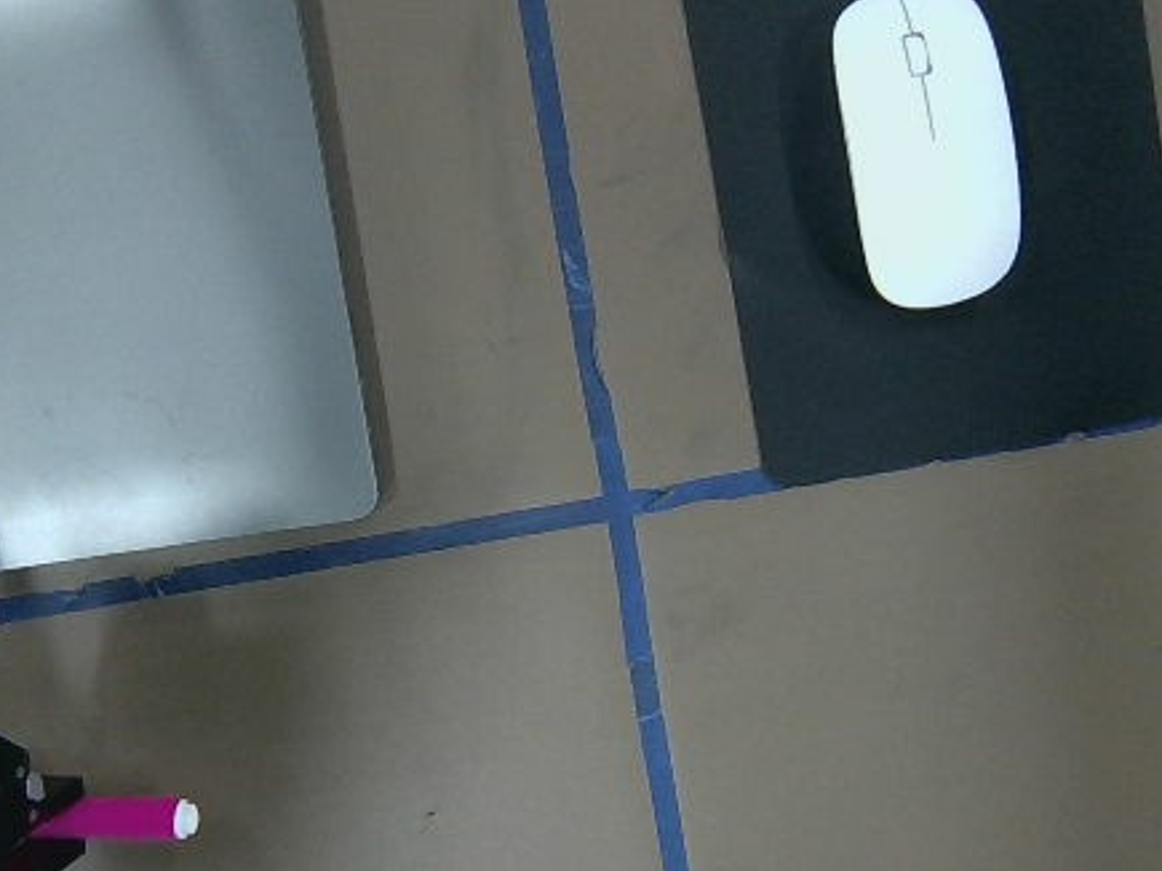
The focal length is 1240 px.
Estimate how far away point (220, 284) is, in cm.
45.6
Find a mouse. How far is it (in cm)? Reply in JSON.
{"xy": [925, 110], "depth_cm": 43.2}
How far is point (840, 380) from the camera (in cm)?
46.6
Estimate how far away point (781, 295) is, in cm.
46.1
